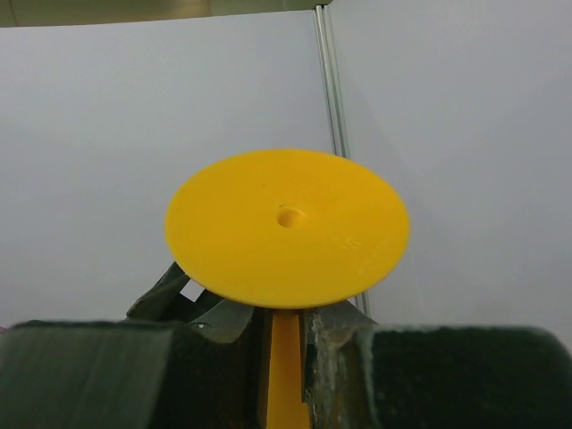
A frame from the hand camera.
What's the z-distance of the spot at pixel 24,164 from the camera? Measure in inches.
26.2

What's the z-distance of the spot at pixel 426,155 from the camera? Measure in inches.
24.3

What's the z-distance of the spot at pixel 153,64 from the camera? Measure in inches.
27.9

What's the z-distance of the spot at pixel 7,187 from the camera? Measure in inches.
26.1

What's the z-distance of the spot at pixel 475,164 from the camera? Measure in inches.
20.7

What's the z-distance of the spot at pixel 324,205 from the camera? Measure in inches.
4.3

